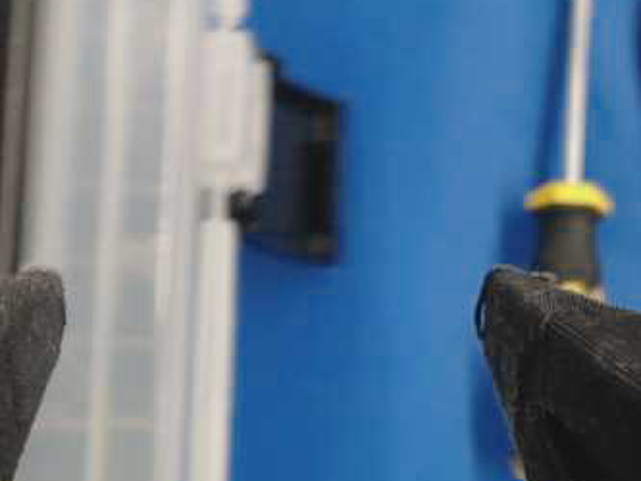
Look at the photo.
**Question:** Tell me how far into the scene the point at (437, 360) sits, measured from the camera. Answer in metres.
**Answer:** 0.363 m

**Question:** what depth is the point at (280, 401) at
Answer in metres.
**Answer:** 0.356 m

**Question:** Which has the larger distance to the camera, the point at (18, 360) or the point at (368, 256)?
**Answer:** the point at (368, 256)

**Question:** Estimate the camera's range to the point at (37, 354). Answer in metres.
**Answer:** 0.154 m

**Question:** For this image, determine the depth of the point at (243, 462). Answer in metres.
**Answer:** 0.352 m

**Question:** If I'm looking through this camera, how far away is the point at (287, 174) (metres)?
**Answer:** 0.356 m

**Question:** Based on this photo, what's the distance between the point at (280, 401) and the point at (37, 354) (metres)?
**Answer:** 0.206 m

